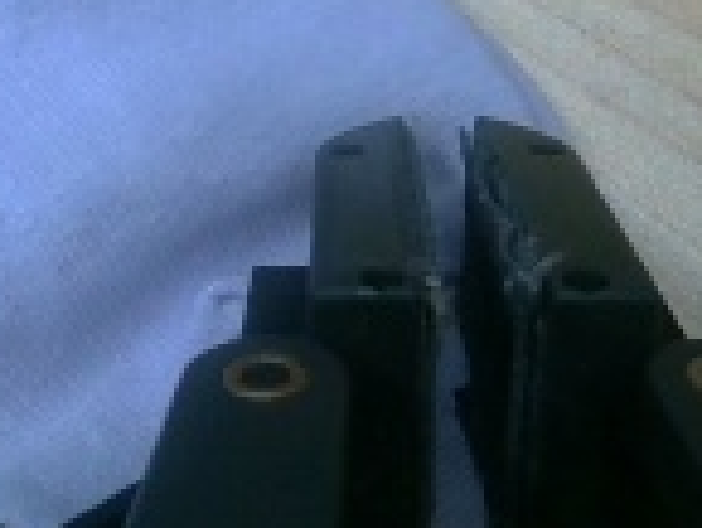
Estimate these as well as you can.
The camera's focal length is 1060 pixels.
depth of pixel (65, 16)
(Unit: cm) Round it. 12
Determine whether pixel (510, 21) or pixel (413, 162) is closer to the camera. pixel (413, 162)
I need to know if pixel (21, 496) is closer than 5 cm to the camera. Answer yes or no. No
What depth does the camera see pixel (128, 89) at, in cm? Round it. 11
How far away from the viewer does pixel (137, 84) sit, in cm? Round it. 11
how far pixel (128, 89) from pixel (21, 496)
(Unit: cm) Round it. 4
